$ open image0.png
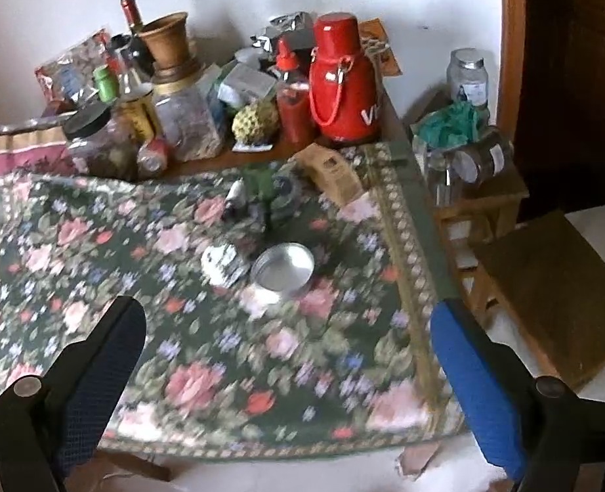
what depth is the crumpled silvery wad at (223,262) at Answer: 463 mm
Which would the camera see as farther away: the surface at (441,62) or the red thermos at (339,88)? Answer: The surface at (441,62)
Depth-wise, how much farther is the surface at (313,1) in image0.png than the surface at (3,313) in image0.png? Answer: 244 mm
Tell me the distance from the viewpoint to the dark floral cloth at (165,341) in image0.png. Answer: 443 mm
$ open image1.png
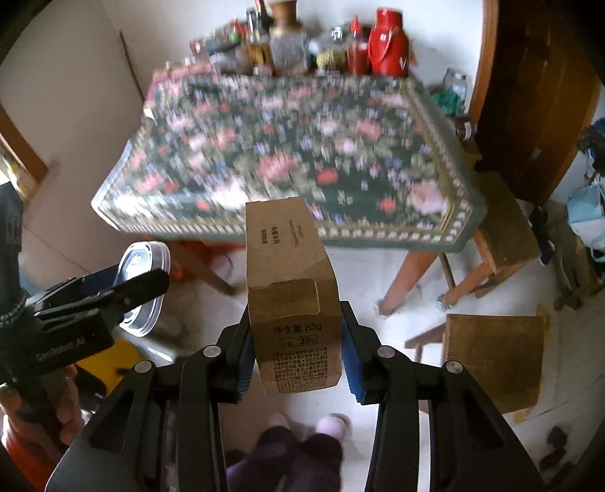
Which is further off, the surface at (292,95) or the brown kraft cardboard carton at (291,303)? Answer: The surface at (292,95)
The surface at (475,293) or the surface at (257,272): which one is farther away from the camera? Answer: The surface at (475,293)
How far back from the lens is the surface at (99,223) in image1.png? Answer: 746 mm
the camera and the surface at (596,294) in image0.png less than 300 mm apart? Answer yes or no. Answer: No
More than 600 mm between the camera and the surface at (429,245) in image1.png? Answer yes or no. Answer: No
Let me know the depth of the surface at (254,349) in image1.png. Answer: 93 mm
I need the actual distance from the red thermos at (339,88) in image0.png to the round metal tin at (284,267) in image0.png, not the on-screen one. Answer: 254 mm
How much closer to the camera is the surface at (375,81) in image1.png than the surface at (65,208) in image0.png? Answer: 195 mm
